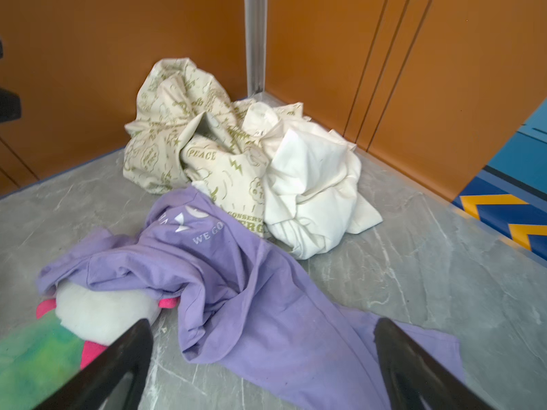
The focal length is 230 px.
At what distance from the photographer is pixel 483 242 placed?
419 millimetres

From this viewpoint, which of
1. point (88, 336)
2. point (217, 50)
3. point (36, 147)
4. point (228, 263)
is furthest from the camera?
point (217, 50)

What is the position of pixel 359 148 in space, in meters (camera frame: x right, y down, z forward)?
(0.213, -0.133, 0.578)

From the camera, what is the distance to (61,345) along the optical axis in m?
0.23

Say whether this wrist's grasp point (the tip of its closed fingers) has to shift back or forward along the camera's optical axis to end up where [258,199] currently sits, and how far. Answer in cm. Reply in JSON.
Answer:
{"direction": "forward", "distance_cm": 21.4}

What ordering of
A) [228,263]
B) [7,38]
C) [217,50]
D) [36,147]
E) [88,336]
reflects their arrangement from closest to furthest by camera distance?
[88,336] < [228,263] < [7,38] < [36,147] < [217,50]

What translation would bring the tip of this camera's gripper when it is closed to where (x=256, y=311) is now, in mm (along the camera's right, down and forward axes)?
(-18, 84, 212)

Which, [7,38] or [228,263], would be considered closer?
[228,263]

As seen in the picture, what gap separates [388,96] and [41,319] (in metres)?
0.65

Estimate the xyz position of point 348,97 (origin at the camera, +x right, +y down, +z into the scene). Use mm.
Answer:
(179, -244, 559)

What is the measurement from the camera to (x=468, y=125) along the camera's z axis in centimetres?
41.8

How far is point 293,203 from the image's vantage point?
35.4 cm

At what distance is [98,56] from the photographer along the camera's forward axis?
446 millimetres

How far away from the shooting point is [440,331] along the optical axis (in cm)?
32.6

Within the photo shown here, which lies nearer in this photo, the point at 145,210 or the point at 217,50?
the point at 145,210

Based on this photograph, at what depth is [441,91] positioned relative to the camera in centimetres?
42.2

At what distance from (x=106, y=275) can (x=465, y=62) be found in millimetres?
587

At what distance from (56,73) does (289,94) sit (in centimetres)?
54.6

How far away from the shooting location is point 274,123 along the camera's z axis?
1.628ft

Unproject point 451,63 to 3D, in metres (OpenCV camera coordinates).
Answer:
(0.298, -0.224, 0.394)

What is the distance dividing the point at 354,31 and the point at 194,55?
1.270ft

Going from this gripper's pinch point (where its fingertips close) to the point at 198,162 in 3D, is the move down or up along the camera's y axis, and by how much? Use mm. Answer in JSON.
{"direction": "up", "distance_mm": 105}

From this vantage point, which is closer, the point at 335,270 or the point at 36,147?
the point at 335,270

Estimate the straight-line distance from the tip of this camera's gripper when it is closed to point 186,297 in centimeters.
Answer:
20.3

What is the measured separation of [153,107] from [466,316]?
2.164 ft

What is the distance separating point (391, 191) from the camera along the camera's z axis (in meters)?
0.48

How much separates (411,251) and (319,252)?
0.521 ft
